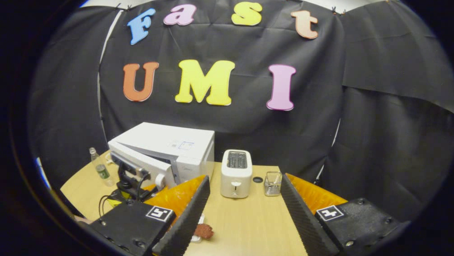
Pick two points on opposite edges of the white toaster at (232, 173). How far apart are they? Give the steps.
True span ≈ 11.9 cm
Endpoints: (221, 173), (252, 174)
Apparent span = √((252 - 221)² + (174 - 173)²) = 31 px
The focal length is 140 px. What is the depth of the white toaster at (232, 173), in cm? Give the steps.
Distance from the camera = focal length × true span / apparent span = 140 × 11.9 / 31 = 53.7 cm
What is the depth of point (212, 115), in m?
0.885
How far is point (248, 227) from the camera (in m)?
0.388
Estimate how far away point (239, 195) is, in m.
0.538
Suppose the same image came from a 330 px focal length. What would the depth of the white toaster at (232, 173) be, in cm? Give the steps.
Distance from the camera = focal length × true span / apparent span = 330 × 11.9 / 31 = 126.7 cm
